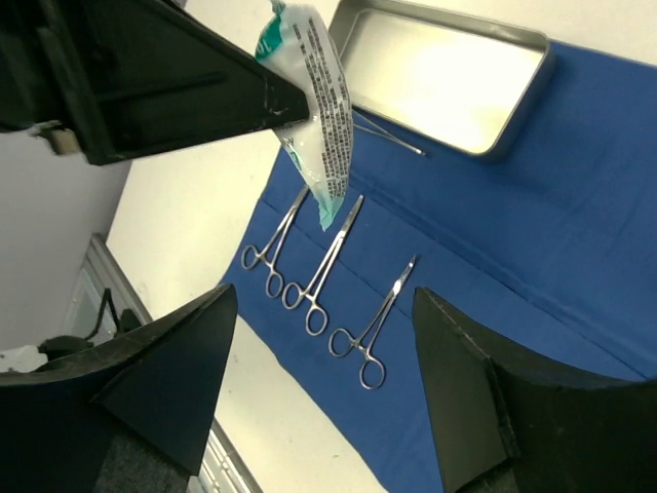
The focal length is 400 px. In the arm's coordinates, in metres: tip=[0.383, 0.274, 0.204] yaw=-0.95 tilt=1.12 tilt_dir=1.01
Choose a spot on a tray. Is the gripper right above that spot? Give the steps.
Tray: pixel (459, 79)
Spot straight below the gripper: (489, 292)
Offset right in the image ≈ -0.017 m
Offset up in the image ≈ 0.168 m
Image right, in the arm's axes = (cos(yaw), sin(yaw)) = (cos(-0.95), sin(-0.95)) = (0.582, -0.813)
Image up, in the arm's axes = (-sin(yaw), cos(yaw)) = (0.813, 0.582)
Move = offset right × image right + offset up × image up = -0.017 × (0.582, -0.813) + 0.168 × (0.813, 0.582) = (0.127, 0.112) m
Goal = tip + move = (0.383, 0.274) + (0.127, 0.112) = (0.510, 0.386) m
Length of the move = √(0.127² + 0.112²) = 0.169 m
Lined up (within 0.02 m)? 0.169 ≥ 0.02, so no
